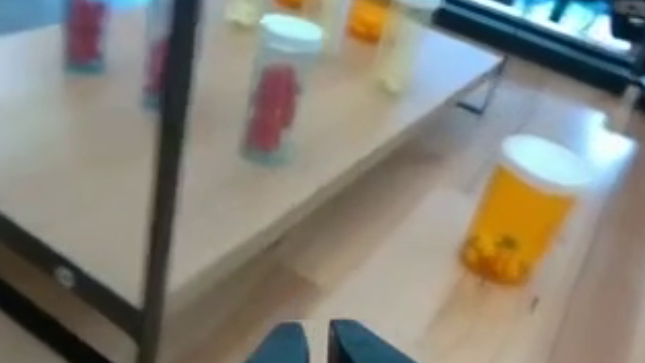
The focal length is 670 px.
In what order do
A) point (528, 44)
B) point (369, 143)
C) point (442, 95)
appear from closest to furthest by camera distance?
point (369, 143), point (442, 95), point (528, 44)

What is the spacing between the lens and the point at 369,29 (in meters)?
0.472

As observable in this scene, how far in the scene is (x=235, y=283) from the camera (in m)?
0.293

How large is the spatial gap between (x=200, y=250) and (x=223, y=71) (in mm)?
165

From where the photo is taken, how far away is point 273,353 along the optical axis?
89mm

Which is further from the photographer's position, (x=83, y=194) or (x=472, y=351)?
(x=472, y=351)

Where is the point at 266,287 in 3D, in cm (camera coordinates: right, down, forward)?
(-2.6, 4.8, 29.6)

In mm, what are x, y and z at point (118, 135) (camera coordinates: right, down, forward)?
(-89, -20, 286)

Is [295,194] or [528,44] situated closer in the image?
[295,194]

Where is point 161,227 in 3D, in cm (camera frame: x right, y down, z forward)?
(-4.4, 1.3, 17.7)

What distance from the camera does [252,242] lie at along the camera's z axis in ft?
0.812

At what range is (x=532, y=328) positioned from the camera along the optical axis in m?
0.324

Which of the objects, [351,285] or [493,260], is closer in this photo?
[351,285]

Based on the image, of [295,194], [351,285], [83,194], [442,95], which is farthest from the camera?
[442,95]

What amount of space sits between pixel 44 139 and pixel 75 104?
0.121 feet

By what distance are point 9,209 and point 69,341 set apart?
54 mm

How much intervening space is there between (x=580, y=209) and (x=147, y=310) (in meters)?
0.331

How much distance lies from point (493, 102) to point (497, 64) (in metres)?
0.065

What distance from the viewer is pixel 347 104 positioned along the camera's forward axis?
377 millimetres

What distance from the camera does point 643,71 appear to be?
482mm

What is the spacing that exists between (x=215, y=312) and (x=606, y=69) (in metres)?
0.539

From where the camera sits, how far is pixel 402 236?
14.28 inches

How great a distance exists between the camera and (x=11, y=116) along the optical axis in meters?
0.274
